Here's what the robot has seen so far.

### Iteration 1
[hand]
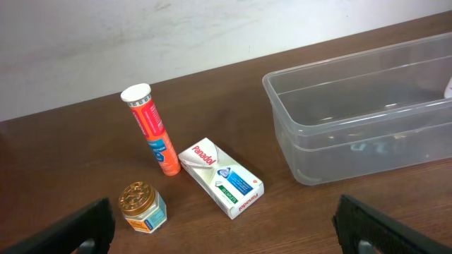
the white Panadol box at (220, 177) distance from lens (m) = 0.280

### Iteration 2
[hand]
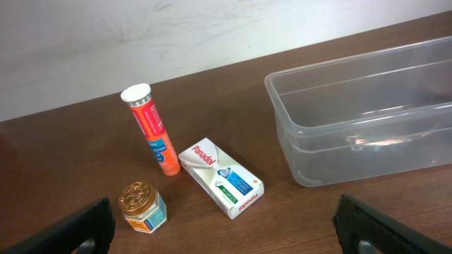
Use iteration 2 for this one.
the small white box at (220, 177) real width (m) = 0.053
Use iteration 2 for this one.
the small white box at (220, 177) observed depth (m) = 0.280
